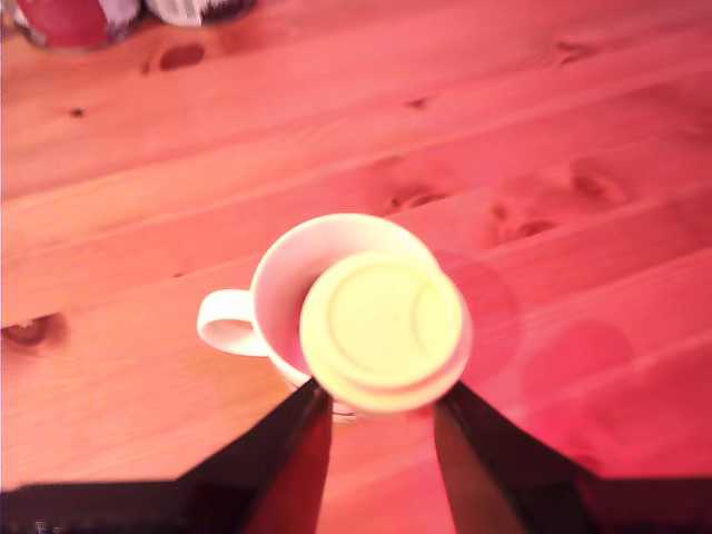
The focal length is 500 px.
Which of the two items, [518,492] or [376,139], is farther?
[376,139]

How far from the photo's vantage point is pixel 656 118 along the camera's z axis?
0.38 meters

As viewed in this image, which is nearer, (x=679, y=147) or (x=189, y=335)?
(x=189, y=335)

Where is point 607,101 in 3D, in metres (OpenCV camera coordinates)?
(0.192, -0.131, 0.391)

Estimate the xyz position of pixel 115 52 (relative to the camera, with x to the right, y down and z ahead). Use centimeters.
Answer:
(-19.7, -17.7, 40.8)

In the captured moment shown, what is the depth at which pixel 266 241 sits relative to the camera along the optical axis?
0.32 meters

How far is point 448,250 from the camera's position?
1.044ft

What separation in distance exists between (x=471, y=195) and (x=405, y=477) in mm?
187

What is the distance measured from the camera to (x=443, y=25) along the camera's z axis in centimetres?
43.5

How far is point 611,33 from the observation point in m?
0.43

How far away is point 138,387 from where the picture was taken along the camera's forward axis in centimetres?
27.0

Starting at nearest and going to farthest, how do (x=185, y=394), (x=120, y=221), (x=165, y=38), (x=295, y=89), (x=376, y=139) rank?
(x=185, y=394)
(x=120, y=221)
(x=376, y=139)
(x=295, y=89)
(x=165, y=38)

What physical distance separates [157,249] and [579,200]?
0.28 metres

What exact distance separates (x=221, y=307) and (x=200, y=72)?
0.843ft

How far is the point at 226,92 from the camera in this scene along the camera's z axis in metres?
0.39

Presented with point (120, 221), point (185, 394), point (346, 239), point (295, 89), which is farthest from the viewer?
point (295, 89)

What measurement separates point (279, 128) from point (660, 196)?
270mm

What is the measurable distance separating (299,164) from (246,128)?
0.173 ft

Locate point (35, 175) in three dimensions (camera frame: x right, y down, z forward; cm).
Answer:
(-22.0, -6.5, 34.2)

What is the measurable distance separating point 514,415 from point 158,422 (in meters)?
0.19

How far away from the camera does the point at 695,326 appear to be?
295 mm

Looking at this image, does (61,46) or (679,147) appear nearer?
(679,147)

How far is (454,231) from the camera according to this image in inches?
12.81
